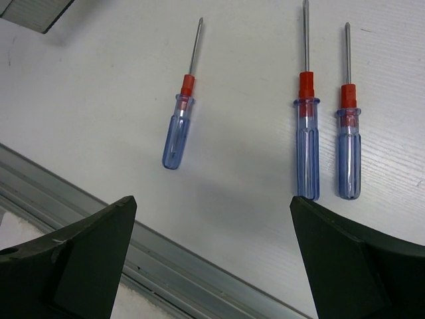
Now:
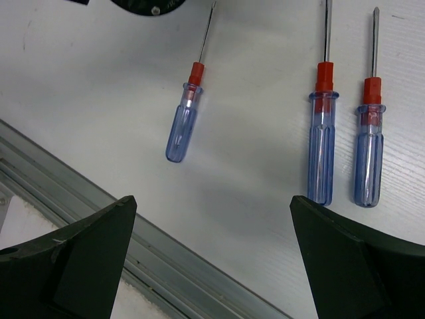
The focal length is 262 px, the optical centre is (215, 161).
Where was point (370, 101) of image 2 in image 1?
[347, 105]
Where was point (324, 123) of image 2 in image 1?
[308, 126]
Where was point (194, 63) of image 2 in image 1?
[185, 75]
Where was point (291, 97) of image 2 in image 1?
[277, 103]
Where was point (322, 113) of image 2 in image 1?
[306, 117]
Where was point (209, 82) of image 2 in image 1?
[200, 92]
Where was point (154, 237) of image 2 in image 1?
[154, 242]
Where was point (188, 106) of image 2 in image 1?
[181, 116]
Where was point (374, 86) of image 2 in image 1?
[349, 91]
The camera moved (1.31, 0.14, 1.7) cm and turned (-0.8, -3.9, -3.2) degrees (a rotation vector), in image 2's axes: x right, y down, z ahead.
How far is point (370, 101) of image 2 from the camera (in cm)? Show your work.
Same point in image 1: (347, 105)
Lens distortion: small
Corrected for the turn = (347, 105) rotated by (0.8, 3.9, 3.2) degrees = (374, 107)
Parallax in y = 107 - 101 = 6 px, too small to triangulate
Estimated depth ~ 20.2 cm
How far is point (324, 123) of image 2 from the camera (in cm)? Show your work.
Same point in image 1: (308, 126)
Lens distortion: small
Corrected for the turn = (308, 126) rotated by (0.8, 3.9, 3.2) degrees = (331, 127)
Parallax in x = 331 - 324 = 7 px, too small to triangulate
Estimated depth ~ 21.2 cm
